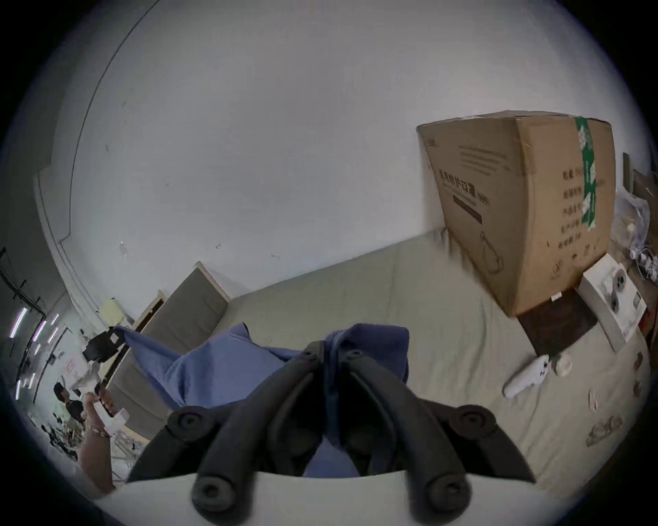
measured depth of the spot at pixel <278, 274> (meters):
1.177
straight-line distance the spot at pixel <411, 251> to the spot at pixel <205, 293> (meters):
1.304
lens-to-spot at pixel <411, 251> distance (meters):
0.828
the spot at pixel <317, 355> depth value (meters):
0.091
